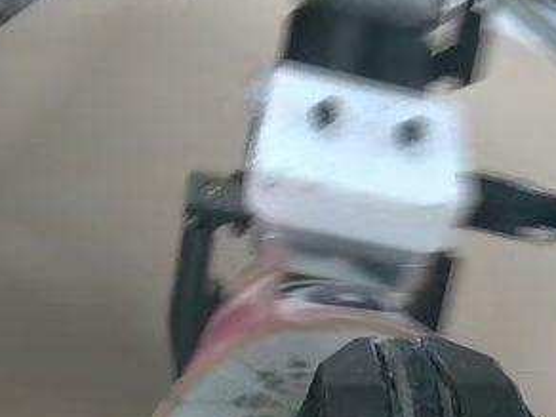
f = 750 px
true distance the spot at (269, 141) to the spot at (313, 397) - 10.4 cm
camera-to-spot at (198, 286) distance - 23.4 cm
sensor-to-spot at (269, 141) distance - 17.3 cm
